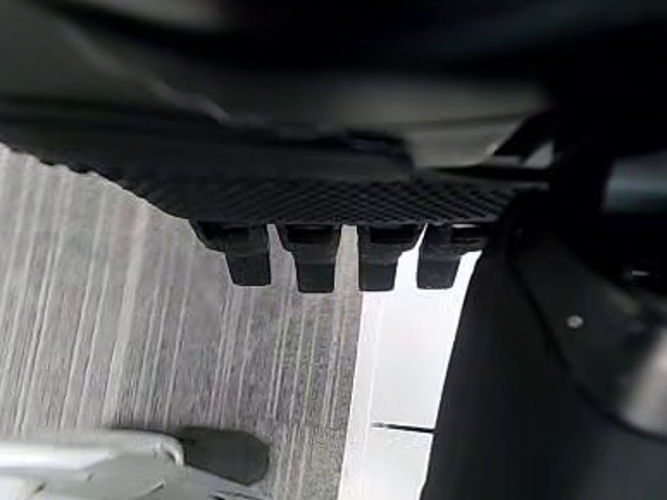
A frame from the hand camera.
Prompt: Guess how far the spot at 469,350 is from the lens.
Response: 0.06 m

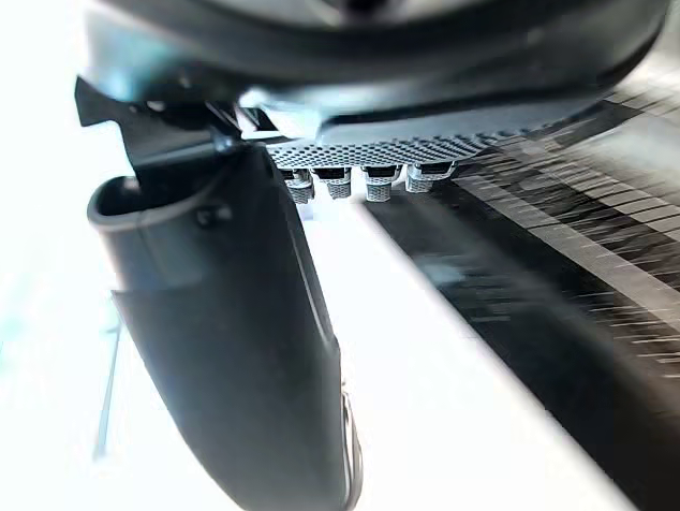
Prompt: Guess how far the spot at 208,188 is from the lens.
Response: 0.05 m

